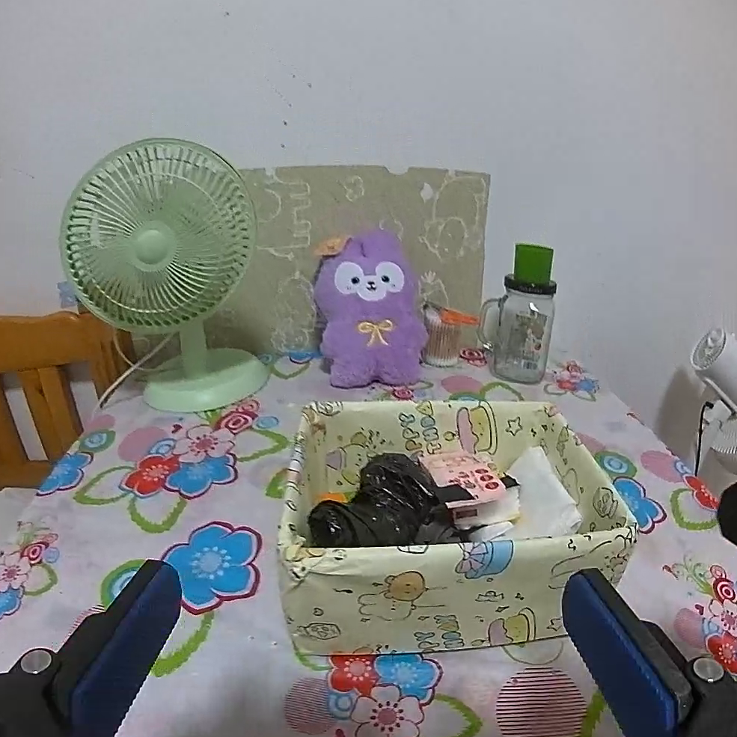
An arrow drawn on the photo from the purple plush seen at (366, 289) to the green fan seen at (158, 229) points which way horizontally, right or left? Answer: left
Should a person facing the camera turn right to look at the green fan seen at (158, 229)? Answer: yes
